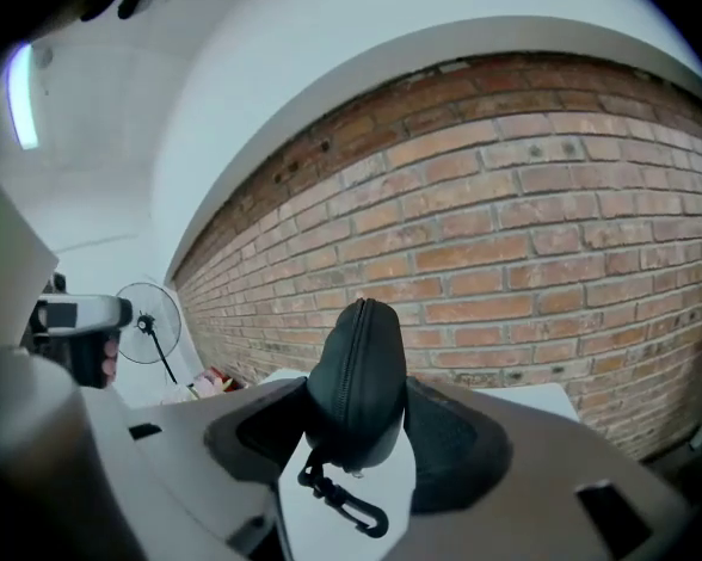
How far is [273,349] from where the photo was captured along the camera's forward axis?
2.375 feet

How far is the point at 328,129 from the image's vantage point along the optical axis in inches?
15.92

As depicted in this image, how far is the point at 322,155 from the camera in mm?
430

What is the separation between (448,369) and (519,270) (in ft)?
0.903

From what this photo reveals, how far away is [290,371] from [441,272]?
558 millimetres

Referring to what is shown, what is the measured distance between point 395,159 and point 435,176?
9.4cm

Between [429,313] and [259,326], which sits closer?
[429,313]

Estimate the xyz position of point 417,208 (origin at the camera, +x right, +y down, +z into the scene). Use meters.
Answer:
(0.137, -0.152, 0.351)

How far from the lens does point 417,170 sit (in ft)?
1.093

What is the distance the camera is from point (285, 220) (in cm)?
54.0

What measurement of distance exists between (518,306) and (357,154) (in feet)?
1.601

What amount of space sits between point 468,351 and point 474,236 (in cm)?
25.1

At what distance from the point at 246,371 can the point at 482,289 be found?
126.3cm

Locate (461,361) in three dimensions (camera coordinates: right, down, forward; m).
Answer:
(0.258, 0.187, 0.357)

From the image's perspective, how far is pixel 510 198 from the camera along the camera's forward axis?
0.258 meters

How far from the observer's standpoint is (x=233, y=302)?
0.840m

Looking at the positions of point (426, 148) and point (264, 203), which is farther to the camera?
point (264, 203)

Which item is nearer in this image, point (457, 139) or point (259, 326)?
point (457, 139)

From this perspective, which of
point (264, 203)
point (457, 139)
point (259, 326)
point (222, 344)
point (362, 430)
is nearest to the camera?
point (362, 430)

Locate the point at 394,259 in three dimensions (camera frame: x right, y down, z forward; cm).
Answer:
(9.7, -4.7, 39.7)

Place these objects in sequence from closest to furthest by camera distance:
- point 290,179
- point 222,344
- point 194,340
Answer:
point 290,179
point 222,344
point 194,340

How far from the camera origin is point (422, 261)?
0.368 m

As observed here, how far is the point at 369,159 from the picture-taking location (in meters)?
0.376
